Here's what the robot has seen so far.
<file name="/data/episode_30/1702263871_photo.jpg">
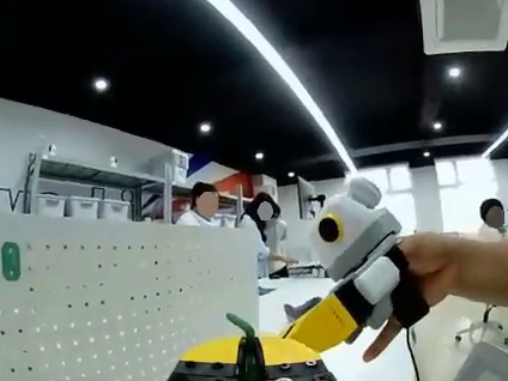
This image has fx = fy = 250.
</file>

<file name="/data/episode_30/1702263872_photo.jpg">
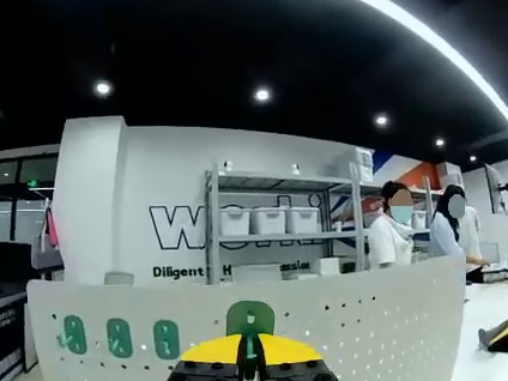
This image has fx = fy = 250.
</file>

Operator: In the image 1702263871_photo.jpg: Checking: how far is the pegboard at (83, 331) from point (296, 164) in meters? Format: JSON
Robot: {"estimate_m": 5.81}
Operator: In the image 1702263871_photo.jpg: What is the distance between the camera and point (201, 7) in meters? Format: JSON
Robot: {"estimate_m": 1.77}
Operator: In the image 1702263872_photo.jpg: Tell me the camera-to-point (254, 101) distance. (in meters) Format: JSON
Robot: {"estimate_m": 2.90}
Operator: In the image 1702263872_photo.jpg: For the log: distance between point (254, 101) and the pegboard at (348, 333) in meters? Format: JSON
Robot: {"estimate_m": 2.92}
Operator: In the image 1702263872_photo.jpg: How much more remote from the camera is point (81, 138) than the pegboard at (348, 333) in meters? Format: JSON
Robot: {"estimate_m": 1.91}
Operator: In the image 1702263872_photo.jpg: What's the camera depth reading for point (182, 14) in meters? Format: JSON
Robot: {"estimate_m": 1.74}
